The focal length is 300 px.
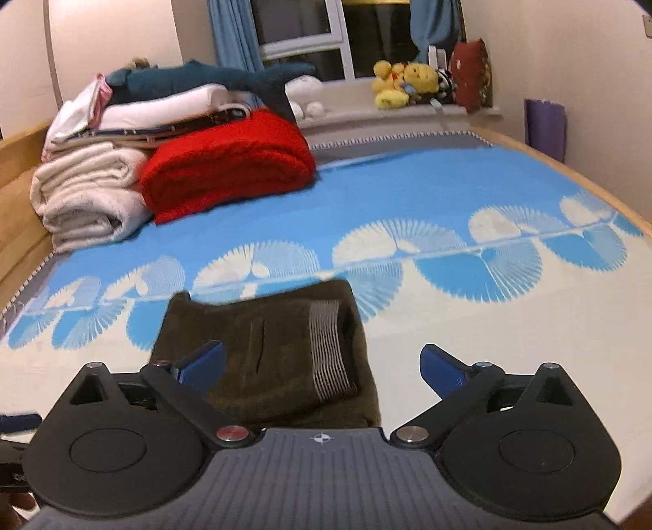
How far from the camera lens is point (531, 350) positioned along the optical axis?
346 mm

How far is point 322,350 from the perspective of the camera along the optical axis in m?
0.33

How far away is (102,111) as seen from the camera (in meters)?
0.81

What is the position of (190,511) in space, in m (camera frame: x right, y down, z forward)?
(-0.021, 0.038, 0.034)

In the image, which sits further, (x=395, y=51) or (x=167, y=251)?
(x=395, y=51)

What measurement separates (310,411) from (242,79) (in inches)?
41.23

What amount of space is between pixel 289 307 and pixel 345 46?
2.14m

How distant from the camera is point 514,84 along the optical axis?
42.53 inches

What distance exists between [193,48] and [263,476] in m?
1.77

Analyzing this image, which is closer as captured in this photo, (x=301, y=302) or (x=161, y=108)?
(x=301, y=302)

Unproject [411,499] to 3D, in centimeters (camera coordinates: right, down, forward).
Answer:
(1.5, 3.8, 3.9)

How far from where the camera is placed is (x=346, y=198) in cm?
82.8

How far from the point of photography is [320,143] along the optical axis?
1.33 meters

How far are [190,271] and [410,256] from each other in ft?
1.59

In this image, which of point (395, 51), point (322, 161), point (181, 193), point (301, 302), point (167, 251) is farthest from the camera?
point (395, 51)

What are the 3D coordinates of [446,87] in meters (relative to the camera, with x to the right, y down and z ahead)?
(0.633, -0.954, 1.258)

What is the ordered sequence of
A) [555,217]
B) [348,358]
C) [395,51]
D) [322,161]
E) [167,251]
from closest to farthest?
[348,358], [555,217], [167,251], [322,161], [395,51]

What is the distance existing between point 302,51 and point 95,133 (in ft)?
5.21

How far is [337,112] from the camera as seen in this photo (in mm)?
1310

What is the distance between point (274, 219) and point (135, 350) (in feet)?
1.58

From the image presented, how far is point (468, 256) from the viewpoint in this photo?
21.18 inches

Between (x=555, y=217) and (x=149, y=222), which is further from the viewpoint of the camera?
(x=149, y=222)

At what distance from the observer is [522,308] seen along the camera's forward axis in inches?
16.15
